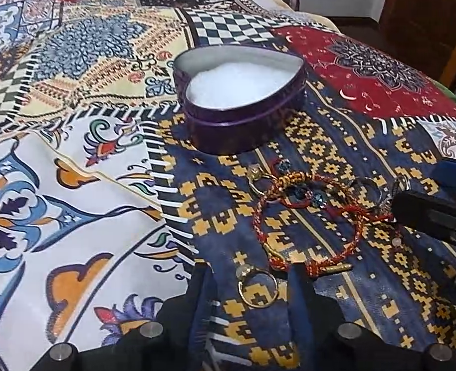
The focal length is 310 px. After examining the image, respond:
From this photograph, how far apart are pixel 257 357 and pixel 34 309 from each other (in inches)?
3.49

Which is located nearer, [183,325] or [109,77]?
[183,325]

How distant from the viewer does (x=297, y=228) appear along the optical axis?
15.2 centimetres

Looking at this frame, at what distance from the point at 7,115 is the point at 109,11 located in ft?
0.676

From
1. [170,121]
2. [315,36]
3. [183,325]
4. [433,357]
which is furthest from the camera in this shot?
[315,36]

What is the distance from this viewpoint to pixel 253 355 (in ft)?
0.335

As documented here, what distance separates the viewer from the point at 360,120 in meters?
0.202

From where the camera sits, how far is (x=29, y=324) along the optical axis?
9.1cm

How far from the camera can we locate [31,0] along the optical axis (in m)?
0.412

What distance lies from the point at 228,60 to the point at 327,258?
0.577 feet

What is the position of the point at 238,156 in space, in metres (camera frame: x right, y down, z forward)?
(0.007, -0.019, 0.195)

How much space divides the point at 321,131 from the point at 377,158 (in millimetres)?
42

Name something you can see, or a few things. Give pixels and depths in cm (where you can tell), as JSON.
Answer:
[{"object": "patchwork bedspread", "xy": [16, 193], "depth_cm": 13.7}, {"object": "red-and-gold braided bracelet", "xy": [315, 223]}, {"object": "purple heart-shaped tin", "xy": [241, 101]}, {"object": "gold ring", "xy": [258, 290]}]

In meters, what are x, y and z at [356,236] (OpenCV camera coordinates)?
(0.064, 0.025, 0.144)

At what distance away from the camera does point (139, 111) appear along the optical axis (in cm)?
22.7

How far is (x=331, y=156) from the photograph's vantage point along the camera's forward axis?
0.617ft

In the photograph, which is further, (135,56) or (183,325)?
(135,56)

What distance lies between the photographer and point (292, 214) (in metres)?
0.160
